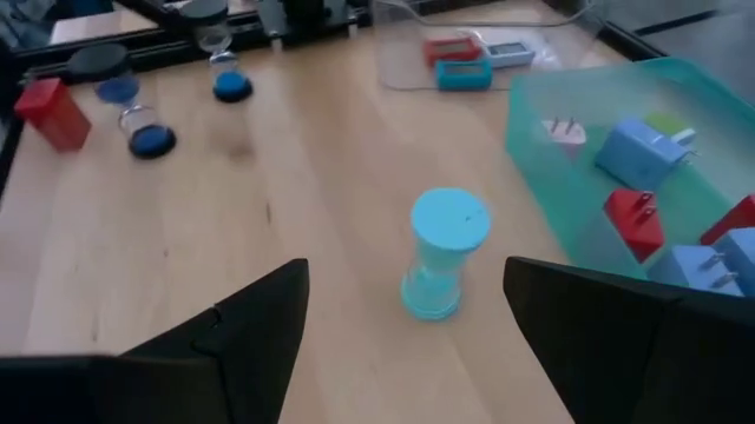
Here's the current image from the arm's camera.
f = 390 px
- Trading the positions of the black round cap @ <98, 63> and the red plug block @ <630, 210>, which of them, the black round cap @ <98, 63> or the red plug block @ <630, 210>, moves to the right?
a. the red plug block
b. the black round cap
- b
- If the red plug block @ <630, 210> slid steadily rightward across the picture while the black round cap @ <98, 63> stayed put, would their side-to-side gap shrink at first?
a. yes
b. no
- b
